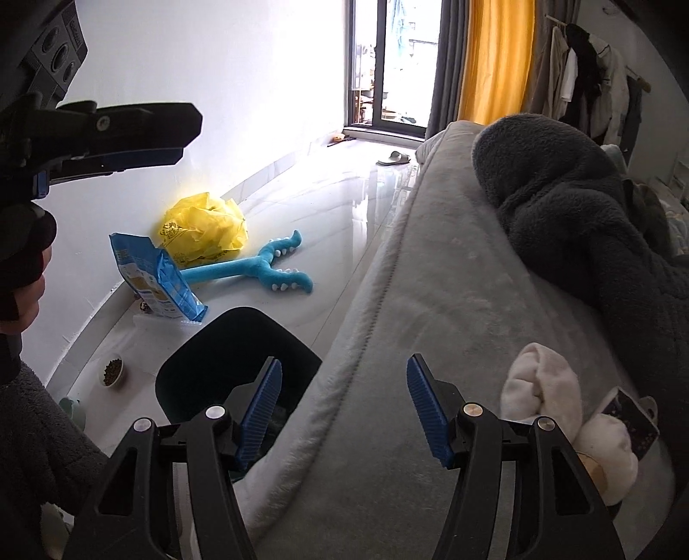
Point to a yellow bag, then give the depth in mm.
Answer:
[203, 233], 809 mm

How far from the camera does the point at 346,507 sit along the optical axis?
4.14 inches

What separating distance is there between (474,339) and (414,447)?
9.3cm

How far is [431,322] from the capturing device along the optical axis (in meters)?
0.193

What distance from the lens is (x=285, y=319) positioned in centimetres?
73.3

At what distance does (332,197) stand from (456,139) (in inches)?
28.23

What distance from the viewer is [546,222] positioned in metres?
0.202

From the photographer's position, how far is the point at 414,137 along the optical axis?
1783mm

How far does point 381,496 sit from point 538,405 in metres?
0.102

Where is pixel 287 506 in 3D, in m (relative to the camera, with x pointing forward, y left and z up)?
(0.107, 0.031, -0.119)

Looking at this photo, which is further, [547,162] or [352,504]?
[547,162]

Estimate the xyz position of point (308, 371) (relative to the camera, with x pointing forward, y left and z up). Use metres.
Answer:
(0.341, 0.047, -0.108)

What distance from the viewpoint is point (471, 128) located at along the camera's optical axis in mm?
734

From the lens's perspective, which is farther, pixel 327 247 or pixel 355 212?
pixel 355 212

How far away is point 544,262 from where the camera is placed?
0.227 meters

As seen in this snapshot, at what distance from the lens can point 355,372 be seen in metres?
0.173

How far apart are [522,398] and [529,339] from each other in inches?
3.04

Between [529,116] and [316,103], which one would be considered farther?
[316,103]
